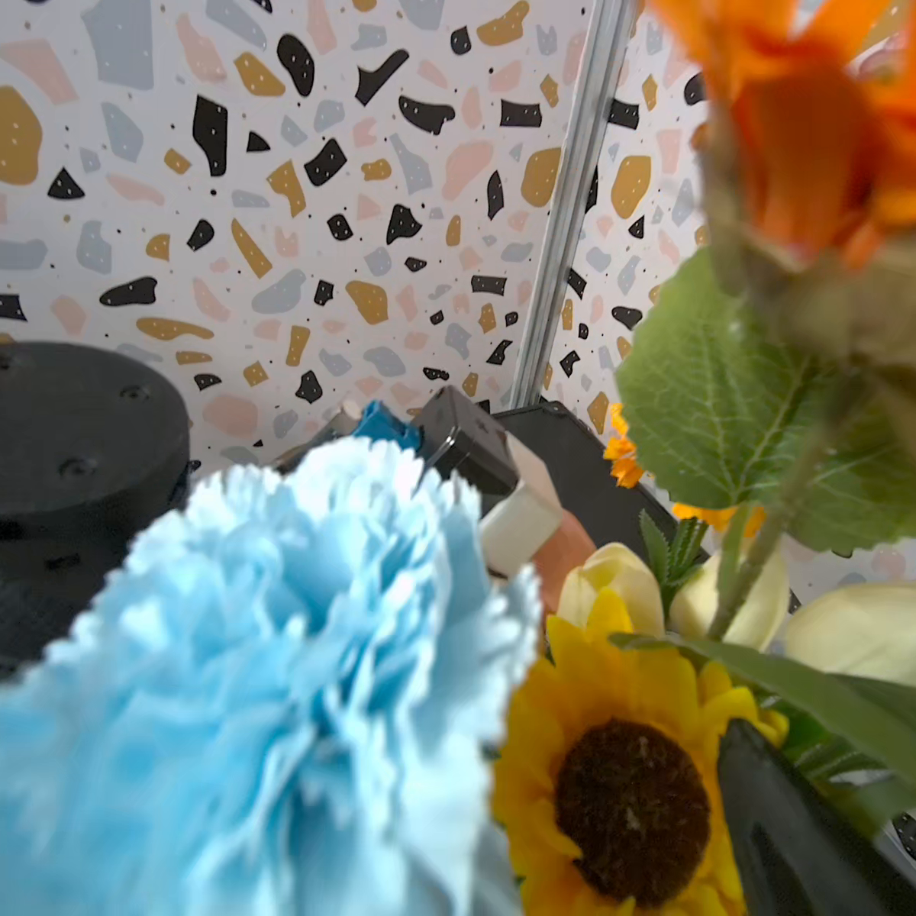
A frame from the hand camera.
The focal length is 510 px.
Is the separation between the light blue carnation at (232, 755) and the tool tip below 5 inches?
yes
